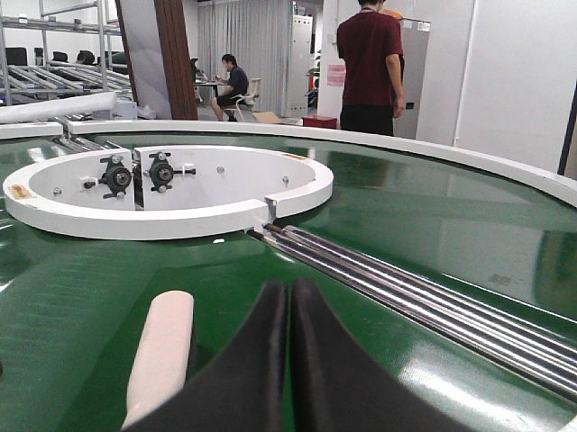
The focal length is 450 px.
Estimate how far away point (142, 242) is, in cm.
64.7
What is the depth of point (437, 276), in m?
0.590
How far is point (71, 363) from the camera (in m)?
0.394
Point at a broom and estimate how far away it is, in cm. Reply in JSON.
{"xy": [163, 352], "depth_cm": 32.5}
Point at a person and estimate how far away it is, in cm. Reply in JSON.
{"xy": [370, 63], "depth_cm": 290.6}
